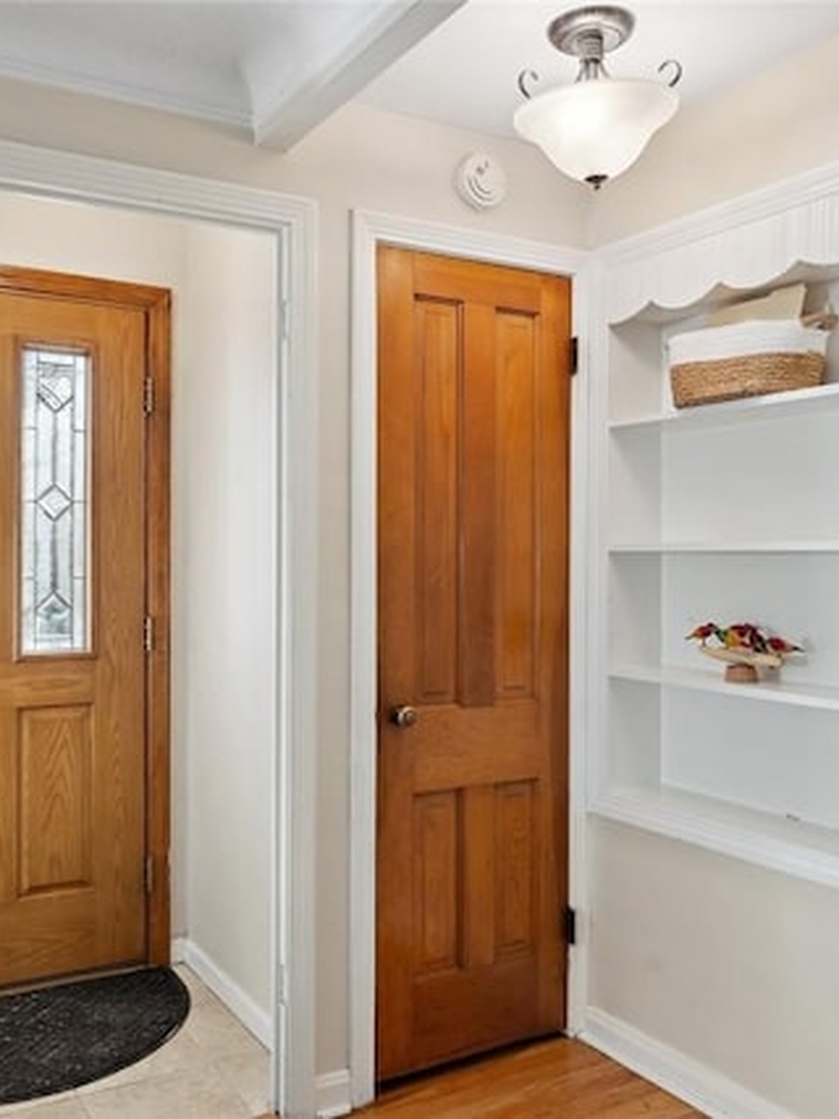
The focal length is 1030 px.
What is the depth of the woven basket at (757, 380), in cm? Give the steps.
Endpoints: (670, 388), (827, 363)
Real span ≈ 36.1 cm
Span in the image = √((827 − 670)² + (388 − 363)²) = 159 px
Distance = focal length × real span ÷ span in the image = 1030 × 36.1 ÷ 159 = 233.9 cm
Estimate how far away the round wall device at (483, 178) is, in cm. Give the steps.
Endpoints: (480, 152), (480, 211)
Real span ≈ 15.2 cm
Span in the image = 211 − 152 = 59 px
Distance = focal length × real span ÷ span in the image = 1030 × 15.2 ÷ 59 = 265.4 cm
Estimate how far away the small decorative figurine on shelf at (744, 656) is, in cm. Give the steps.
Endpoints: (691, 629), (779, 672)
Real span ≈ 23.5 cm
Span in the image = √((779 − 691)² + (672 − 629)²) = 98 px
Distance = focal length × real span ÷ span in the image = 1030 × 23.5 ÷ 98 = 247.0 cm
